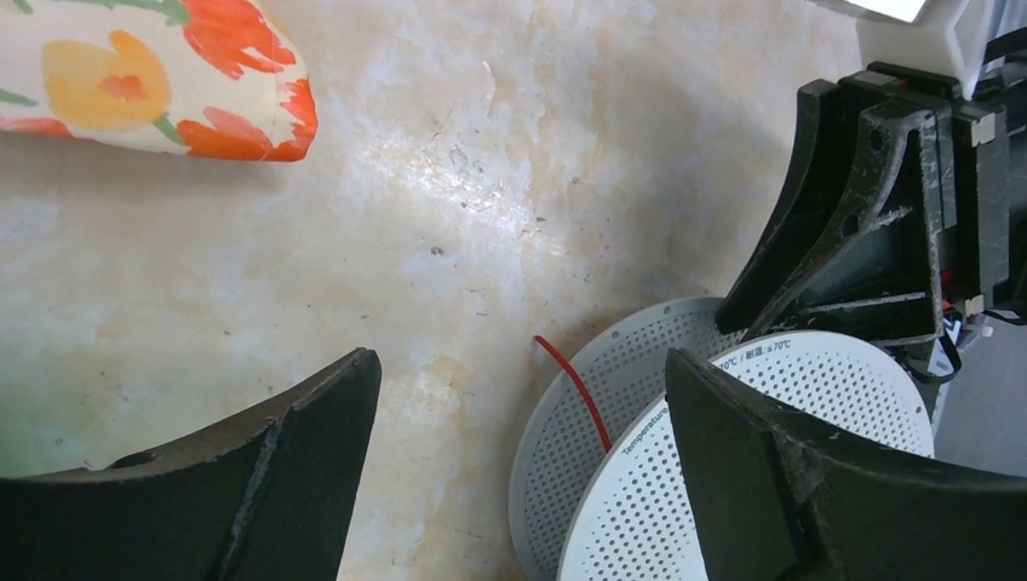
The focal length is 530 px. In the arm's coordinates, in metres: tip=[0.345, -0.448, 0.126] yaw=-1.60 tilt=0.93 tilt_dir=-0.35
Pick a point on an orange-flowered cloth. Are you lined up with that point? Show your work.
Orange-flowered cloth: at (155, 75)
Spot straight below the gripper: (434, 330)
Offset right in the picture: about -0.097 m
Offset up in the picture: about 0.081 m
Picture right, in the arm's axes = (cos(yaw), sin(yaw)) = (cos(-1.60), sin(-1.60)) = (-0.029, -1.000)
Picture up, in the arm's axes = (-sin(yaw), cos(yaw)) = (1.000, -0.029)
Move = offset right * picture right + offset up * picture up = -0.097 * (-0.029, -1.000) + 0.081 * (1.000, -0.029) = (0.084, 0.095) m
Goal = tip + move = (0.345, -0.448) + (0.084, 0.095) = (0.429, -0.353) m
Distance to move = sqrt(0.084^2 + 0.095^2) = 0.127 m
Lined up (within 0.02 m)? 0.127 >= 0.02, so no
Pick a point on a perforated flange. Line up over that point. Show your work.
Perforated flange: at (618, 363)
Spot straight below the gripper: (434, 330)
Offset right in the picture: about 0.090 m
Offset up in the picture: about -0.017 m
Picture right, in the arm's axes = (cos(yaw), sin(yaw)) = (cos(-1.60), sin(-1.60)) = (-0.029, -1.000)
Picture up, in the arm's axes = (-sin(yaw), cos(yaw)) = (1.000, -0.029)
Move = offset right * picture right + offset up * picture up = 0.090 * (-0.029, -1.000) + (-0.017) * (1.000, -0.029) = (-0.020, -0.090) m
Goal = tip + move = (0.345, -0.448) + (-0.020, -0.090) = (0.325, -0.538) m
Distance to move = sqrt((-0.020)^2 + (-0.090)^2) = 0.092 m
Lined up to begin with (within 0.02 m)? 0.092 >= 0.02, so no
